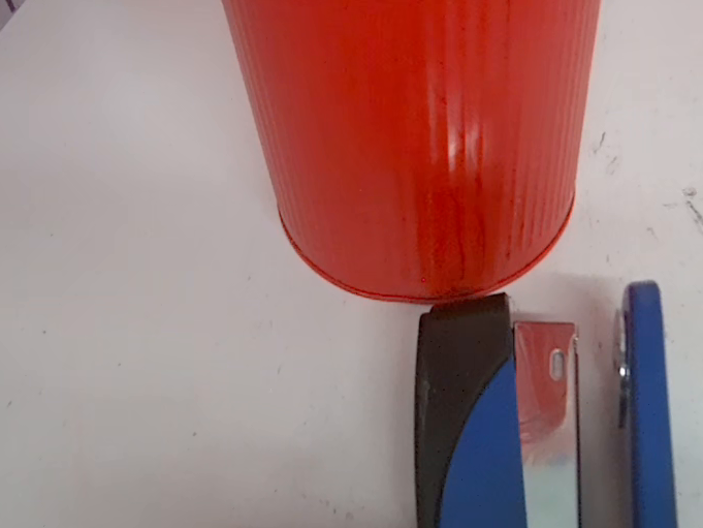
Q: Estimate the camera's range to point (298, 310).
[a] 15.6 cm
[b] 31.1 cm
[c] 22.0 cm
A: [c]
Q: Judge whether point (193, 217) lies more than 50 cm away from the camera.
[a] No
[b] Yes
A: [a]
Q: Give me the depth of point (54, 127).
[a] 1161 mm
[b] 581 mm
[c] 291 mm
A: [c]
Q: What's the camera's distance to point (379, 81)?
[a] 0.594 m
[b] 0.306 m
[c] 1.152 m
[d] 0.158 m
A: [d]
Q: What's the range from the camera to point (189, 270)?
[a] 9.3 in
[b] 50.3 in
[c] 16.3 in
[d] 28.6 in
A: [a]
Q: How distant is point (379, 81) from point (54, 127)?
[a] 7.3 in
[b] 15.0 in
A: [a]
